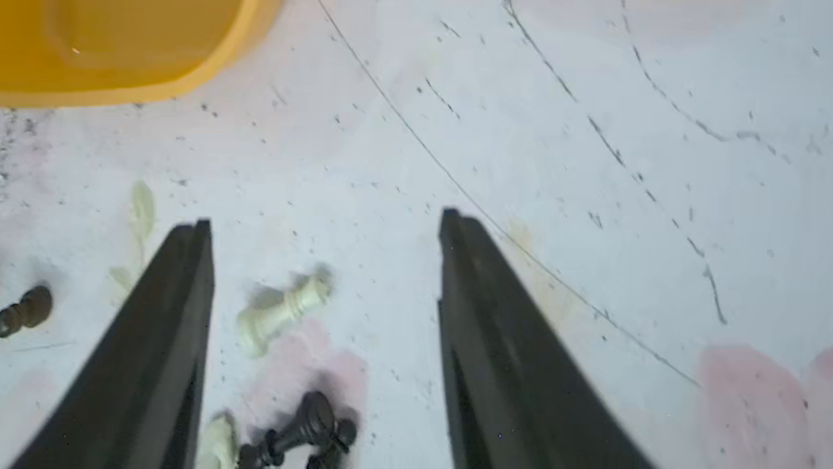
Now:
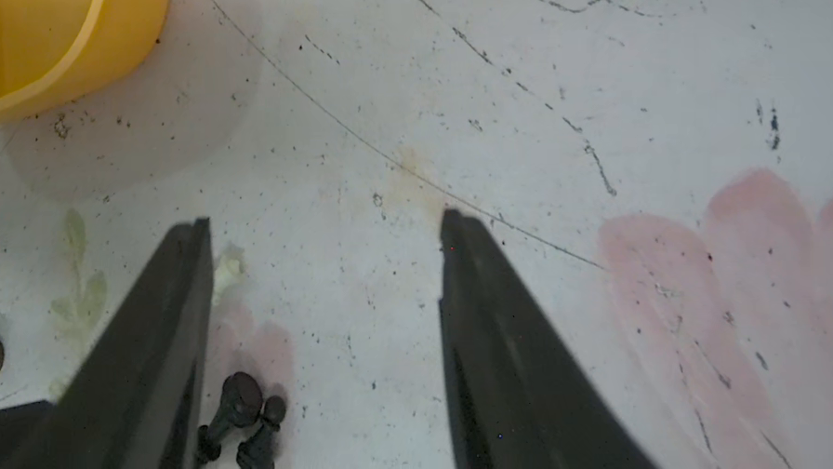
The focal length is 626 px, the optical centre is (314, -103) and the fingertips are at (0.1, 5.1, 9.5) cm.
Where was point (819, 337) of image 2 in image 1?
out of view
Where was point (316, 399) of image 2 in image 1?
[387, 431]
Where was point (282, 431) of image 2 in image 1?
[351, 454]
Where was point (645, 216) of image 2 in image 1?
[751, 351]
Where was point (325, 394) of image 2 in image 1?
[398, 428]
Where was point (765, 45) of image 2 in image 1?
out of view
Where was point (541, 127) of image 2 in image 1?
[663, 241]
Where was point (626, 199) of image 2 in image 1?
[735, 330]
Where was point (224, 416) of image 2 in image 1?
[295, 430]
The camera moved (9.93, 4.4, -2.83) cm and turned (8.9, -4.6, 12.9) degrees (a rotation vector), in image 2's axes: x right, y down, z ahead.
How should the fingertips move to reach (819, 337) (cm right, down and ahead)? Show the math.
Match in image 1: out of view, so can't triangulate
Depth ~ 19.8 cm
Right of the camera ~ 16.1 cm
Down from the camera ~ 13.0 cm
From the fingertips = (right, down, depth) - fingertips = (16.1, 13.0, 19.8) - (0.1, 5.1, 9.5) = (16.0, 7.9, 10.3) cm
Between the fingers? no
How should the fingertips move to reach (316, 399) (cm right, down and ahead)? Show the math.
Match in image 1: (387, 431)
Lens distortion: small
Corrected for the turn = (387, 431) rotated by (-8.9, 4.6, -12.9) degrees = (608, 597)
Parallax in x = 608 - 316 = 292 px
Pixels from centre = 608 - 314 = 294 px
Depth = (focal length * move right - pixels from centre * move ahead) / parallax = (626 * 9.93 - 294 * (-2.83)) / 292 = (6216.18 - (-832.02)) / 292 = 7048.2 / 292 = 24.1 cm
Right of the camera ~ 0.1 cm
Down from the camera ~ 18.1 cm
From the fingertips = (right, down, depth) - fingertips = (0.1, 18.1, 24.1) - (0.1, 5.1, 9.5) = (0.0, 13.0, 14.6) cm
Between the fingers? no
